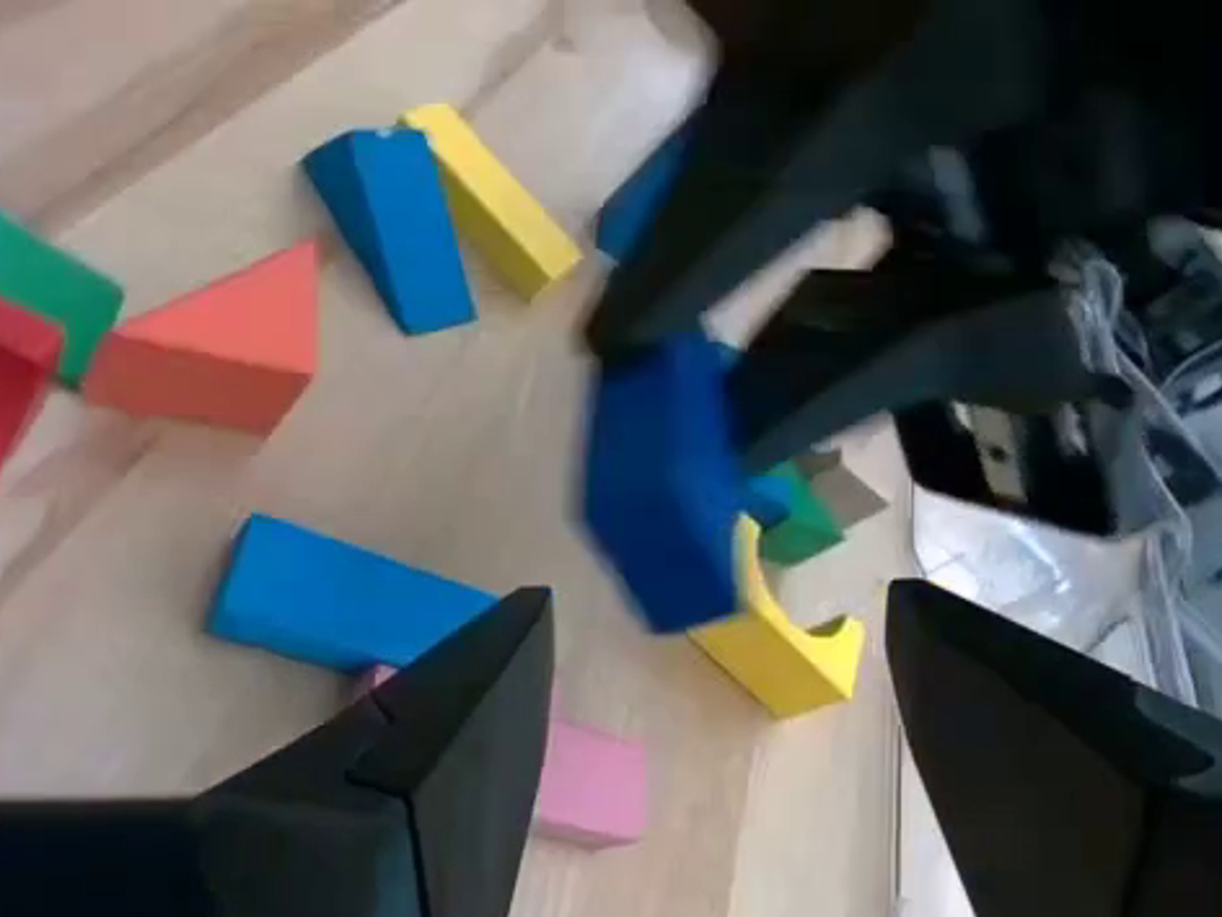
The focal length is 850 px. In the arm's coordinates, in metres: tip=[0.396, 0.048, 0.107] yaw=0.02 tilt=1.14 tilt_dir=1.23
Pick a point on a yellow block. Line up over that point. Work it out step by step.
Yellow block: at (500, 216)
Going straight down, the gripper lands at: (353, 816)
Error right in the picture: about 0.000 m
Error up in the picture: about 0.186 m
Picture right, in the arm's axes = (cos(yaw), sin(yaw)) = (cos(0.02), sin(0.02)) = (1.000, 0.020)
Picture up, in the arm's axes = (-sin(yaw), cos(yaw)) = (-0.020, 1.000)
Move = error right * picture right + error up * picture up = 0.000 * (1.000, 0.020) + 0.186 * (-0.020, 1.000) = (-0.004, 0.186) m
New position = tip + move = (0.396, 0.048) + (-0.004, 0.186) = (0.392, 0.234) m
Length of the move = sqrt((-0.004)^2 + 0.186^2) = 0.186 m
Already lined up (within 0.02 m)? 0.186 >= 0.02, so no
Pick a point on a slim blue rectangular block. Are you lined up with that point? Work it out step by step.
Slim blue rectangular block: at (374, 169)
Going straight down, the gripper lands at: (353, 816)
Error right in the picture: about -0.044 m (as if seen from straight overhead; perspective puts the point's pixel right of the landing spot)
Error up in the picture: about 0.167 m
Picture right, in the arm's axes = (cos(yaw), sin(yaw)) = (cos(0.02), sin(0.02)) = (1.000, 0.020)
Picture up, in the arm's axes = (-sin(yaw), cos(yaw)) = (-0.020, 1.000)
Move = error right * picture right + error up * picture up = -0.044 * (1.000, 0.020) + 0.167 * (-0.020, 1.000) = (-0.047, 0.166) m
New position = tip + move = (0.396, 0.048) + (-0.047, 0.166) = (0.349, 0.214) m
Length of the move = sqrt((-0.047)^2 + 0.166^2) = 0.173 m
Lined up (within 0.02 m)? 0.173 >= 0.02, so no
